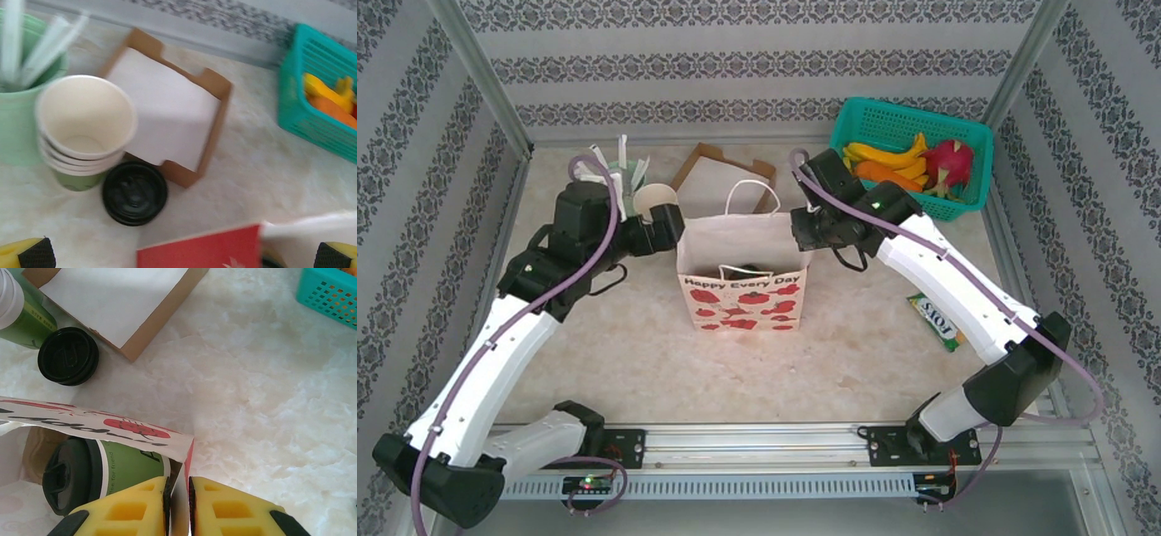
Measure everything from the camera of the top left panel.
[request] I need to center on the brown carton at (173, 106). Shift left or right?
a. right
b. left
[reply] b.
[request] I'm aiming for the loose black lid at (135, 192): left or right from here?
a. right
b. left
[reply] b.
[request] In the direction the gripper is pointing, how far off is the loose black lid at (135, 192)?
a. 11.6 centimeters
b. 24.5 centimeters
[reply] b.
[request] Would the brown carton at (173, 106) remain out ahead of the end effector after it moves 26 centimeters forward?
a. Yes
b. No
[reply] a.
